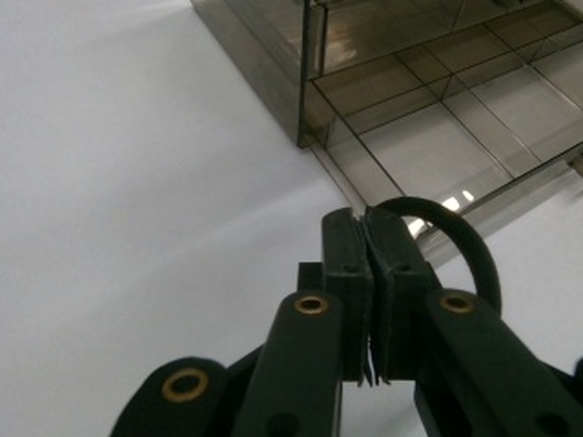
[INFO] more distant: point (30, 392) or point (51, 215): Point (51, 215).
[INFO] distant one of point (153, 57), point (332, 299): Point (153, 57).
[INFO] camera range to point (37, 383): 13 cm.
